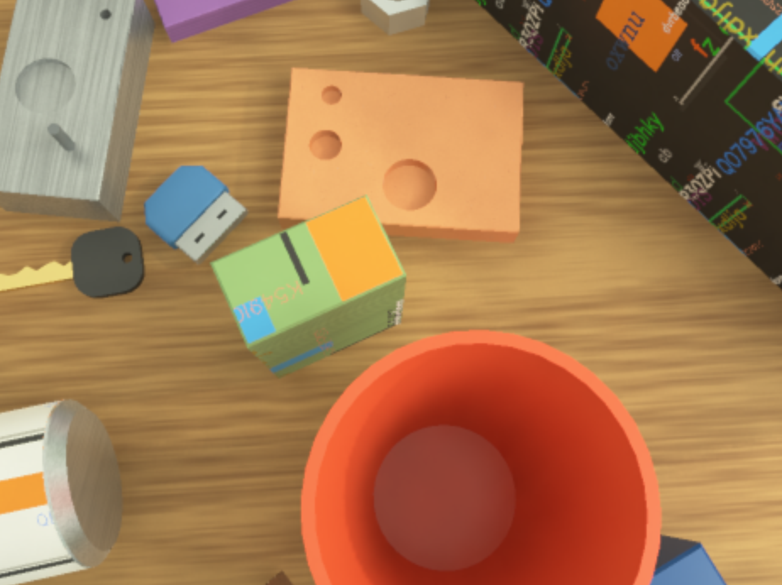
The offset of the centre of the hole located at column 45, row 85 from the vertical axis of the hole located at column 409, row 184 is 13.4 centimetres.
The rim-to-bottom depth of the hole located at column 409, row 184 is 0.6 centimetres.
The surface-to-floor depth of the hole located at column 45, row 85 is 0.3 centimetres.
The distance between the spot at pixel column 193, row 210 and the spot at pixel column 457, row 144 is 9.9 centimetres.
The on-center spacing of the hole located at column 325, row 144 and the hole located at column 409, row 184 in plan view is 3.4 centimetres.
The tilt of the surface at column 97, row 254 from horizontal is 0°.
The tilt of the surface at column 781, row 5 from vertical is 90°.
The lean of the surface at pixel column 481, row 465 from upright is 90°.
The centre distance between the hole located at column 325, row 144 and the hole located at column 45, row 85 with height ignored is 10.1 centimetres.
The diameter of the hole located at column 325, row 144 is 1.2 centimetres.
